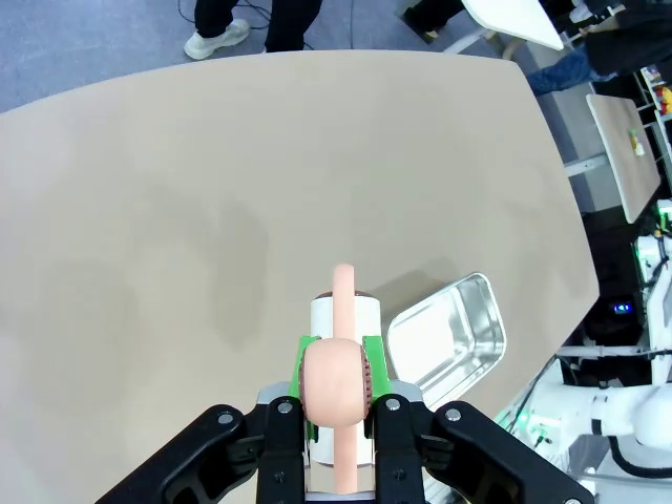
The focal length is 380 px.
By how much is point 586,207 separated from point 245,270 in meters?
2.973

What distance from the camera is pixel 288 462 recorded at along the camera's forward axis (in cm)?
8.6

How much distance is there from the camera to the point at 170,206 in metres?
0.351

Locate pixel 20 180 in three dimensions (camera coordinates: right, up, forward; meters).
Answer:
(-0.306, 0.076, 0.276)

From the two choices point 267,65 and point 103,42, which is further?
point 103,42

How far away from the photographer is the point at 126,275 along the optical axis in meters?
0.321

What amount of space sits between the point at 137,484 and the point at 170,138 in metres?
0.359

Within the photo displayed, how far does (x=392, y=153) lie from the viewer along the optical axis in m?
0.499

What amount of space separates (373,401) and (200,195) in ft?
1.028

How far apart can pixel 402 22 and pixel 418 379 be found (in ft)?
6.665

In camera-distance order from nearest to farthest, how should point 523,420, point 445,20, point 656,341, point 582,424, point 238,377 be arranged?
point 238,377 < point 582,424 < point 523,420 < point 656,341 < point 445,20

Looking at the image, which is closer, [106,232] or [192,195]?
[106,232]

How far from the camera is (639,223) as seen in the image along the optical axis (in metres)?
1.479

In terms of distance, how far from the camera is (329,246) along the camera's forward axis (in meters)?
0.430

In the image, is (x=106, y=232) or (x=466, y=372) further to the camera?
(x=466, y=372)

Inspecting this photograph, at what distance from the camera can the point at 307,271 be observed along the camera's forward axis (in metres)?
0.412

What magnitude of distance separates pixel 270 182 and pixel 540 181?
570 mm

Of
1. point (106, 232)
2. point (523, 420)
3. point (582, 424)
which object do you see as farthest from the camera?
point (523, 420)

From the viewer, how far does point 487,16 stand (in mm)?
779

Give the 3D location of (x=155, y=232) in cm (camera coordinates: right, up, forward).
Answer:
(-17.2, 2.5, 34.0)

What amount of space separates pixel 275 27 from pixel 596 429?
145.7cm

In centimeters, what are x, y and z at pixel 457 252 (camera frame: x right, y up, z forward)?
(17.6, 0.8, 53.0)

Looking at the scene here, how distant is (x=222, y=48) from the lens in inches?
50.68
